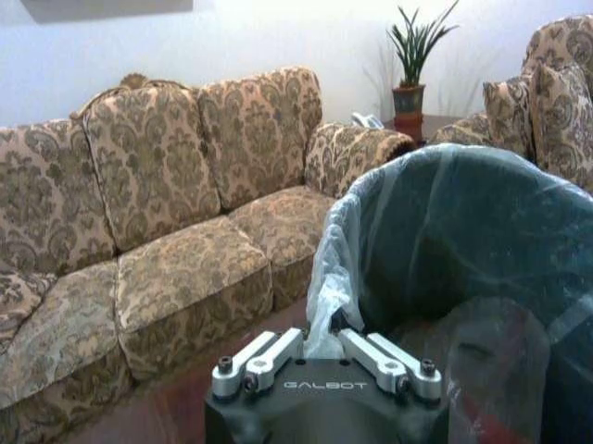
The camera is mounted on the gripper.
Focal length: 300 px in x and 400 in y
Find the distance between point (32, 88) and the camera. (Unit: m) Reply in plain English.
Answer:
Roughly 1.51m.
Find the distance between point (571, 278) and the camera. (Unit: m) Reply in plain English.
Answer:
Roughly 0.24m.
Find the distance between point (186, 162) and the camera. (Unit: m) Reply in plain English.
Answer:
Roughly 1.62m.
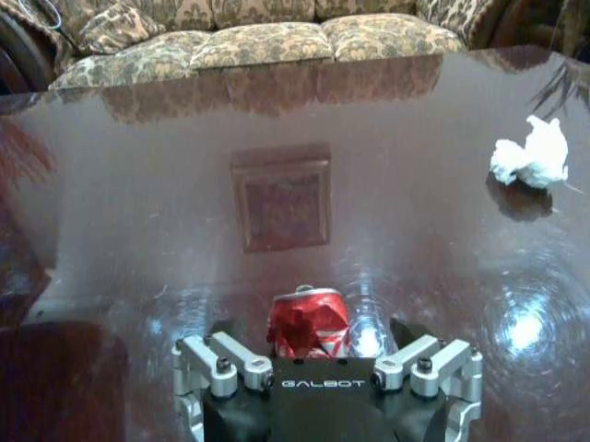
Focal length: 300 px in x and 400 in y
Find the distance between point (89, 413) and the camera. (Unit: m) Reply in plain English.
Answer:
Roughly 0.23m.
Find the distance between point (407, 148) and the camera. (Unit: m) Reply in plain English.
Answer:
Roughly 0.47m.
Find the distance between point (425, 98) and the camera. (Unit: m) Reply in plain English.
Answer:
Roughly 0.60m.
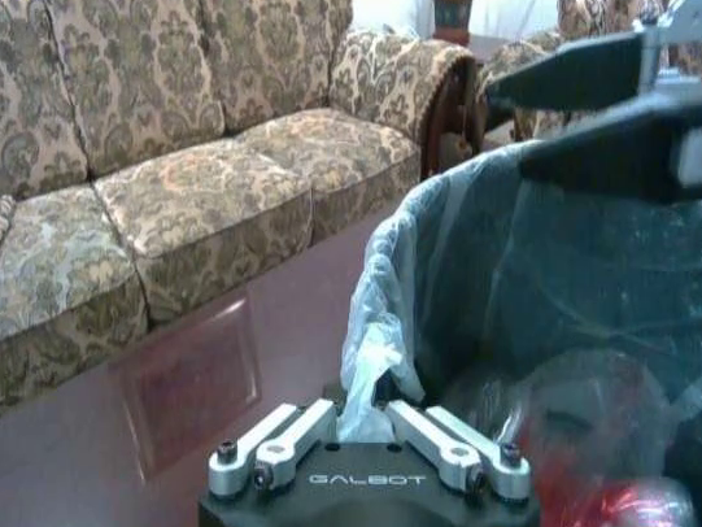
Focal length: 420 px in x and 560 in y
Find the distance between point (351, 147) and the camera. (Unit: m) Reply in plain English.
Answer:
Roughly 1.61m.
Find the distance between point (306, 127) and the camera. (Unit: m) Reply in plain English.
Answer:
Roughly 1.79m.
Find the distance between point (389, 386) and the camera. (Unit: m) Reply in plain English.
Answer:
Roughly 0.19m.
